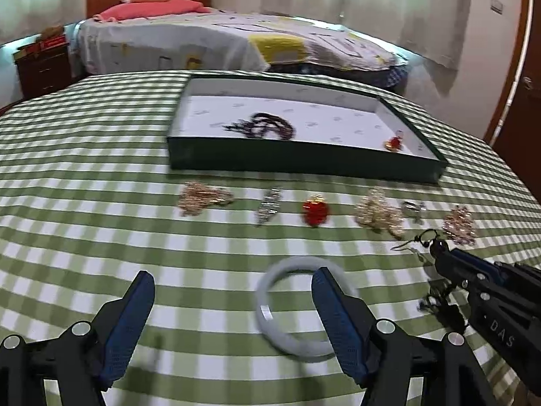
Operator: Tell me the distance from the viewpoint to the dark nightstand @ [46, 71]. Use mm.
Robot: The camera is 1461 millimeters from the dark nightstand @ [46, 71].
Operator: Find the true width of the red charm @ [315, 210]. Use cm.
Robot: About 2.3 centimeters across.
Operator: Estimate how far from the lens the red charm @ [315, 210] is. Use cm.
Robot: Its depth is about 20.5 centimeters.
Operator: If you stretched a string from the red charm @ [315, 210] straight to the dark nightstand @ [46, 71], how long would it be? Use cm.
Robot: Best guess: 220.7 centimeters.
